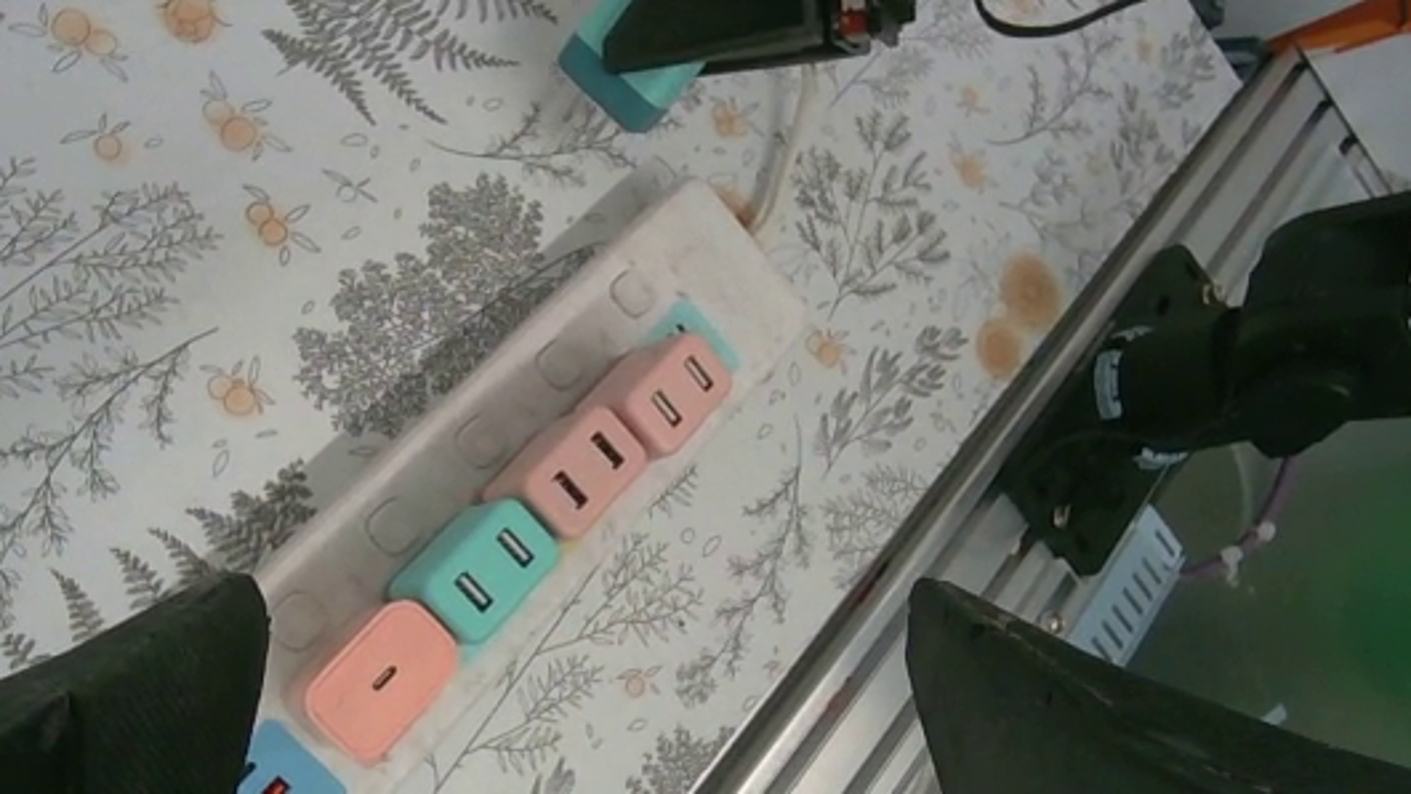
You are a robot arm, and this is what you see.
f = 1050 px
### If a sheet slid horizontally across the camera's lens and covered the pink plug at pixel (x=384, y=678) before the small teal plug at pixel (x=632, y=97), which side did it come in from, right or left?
left

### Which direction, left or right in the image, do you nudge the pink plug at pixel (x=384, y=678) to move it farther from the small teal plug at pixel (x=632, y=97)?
left

